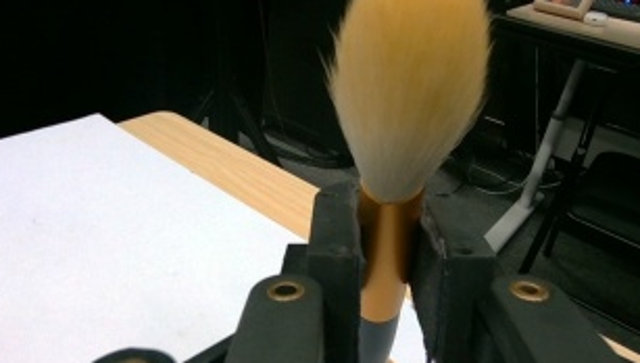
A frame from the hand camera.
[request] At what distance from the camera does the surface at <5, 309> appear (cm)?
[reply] around 34 centimeters
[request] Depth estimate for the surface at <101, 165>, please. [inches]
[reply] around 20 inches
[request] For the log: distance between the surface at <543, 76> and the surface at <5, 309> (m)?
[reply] around 1.69 meters
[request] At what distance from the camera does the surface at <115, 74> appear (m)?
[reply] around 1.43 meters
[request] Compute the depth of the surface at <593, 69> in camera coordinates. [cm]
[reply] around 130 centimeters
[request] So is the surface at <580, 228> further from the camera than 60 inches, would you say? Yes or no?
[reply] no
